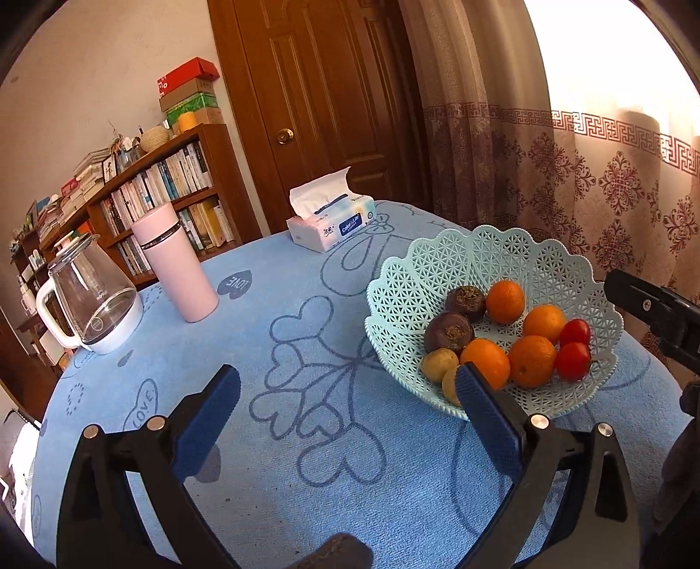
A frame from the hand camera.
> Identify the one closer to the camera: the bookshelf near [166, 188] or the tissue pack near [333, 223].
The tissue pack.
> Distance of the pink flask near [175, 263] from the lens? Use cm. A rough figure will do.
About 29 centimeters.
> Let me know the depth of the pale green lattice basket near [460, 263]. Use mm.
About 269 millimeters.
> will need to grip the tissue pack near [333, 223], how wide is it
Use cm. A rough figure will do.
About 15 centimeters.
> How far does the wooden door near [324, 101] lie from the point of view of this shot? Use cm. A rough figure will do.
About 95 centimeters.
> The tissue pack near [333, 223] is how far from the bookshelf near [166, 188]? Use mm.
About 1009 millimeters.
